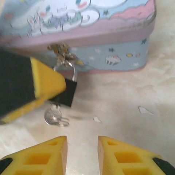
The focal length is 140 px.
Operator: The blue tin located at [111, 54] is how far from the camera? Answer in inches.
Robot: 5.9 in
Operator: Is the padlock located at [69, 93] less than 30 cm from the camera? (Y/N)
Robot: Y
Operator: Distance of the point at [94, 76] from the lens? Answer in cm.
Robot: 18.9 cm
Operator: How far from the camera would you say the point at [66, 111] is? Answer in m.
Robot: 0.182 m
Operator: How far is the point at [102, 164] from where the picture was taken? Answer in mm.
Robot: 76 mm
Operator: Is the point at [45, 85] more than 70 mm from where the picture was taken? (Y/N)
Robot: Y
